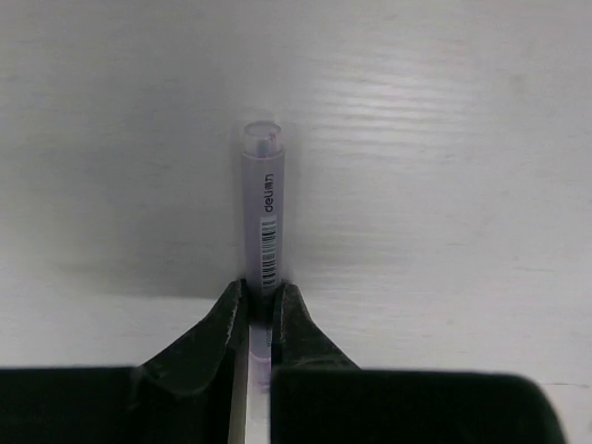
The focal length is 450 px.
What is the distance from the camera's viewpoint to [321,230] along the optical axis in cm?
13.6

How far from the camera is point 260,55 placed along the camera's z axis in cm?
10.6

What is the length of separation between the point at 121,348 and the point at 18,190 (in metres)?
0.068

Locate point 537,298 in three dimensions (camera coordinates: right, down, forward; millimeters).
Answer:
(86, 27, 159)

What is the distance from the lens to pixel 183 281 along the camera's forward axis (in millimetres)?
143

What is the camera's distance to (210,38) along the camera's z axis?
0.103m

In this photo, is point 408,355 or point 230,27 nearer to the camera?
point 230,27

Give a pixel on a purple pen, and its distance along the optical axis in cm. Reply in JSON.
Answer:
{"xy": [264, 205], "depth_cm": 12.4}

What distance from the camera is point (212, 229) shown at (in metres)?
0.133

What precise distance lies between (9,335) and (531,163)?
0.582 feet

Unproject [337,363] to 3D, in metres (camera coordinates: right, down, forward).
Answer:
(0.008, 0.026, 0.081)

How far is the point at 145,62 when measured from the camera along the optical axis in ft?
0.345

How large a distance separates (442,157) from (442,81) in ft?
0.070

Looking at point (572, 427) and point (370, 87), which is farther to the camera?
point (572, 427)

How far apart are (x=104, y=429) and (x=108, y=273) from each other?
0.116 metres

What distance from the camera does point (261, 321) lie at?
0.147 metres

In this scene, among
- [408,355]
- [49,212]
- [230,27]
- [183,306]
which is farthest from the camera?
[408,355]

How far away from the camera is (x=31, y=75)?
105mm
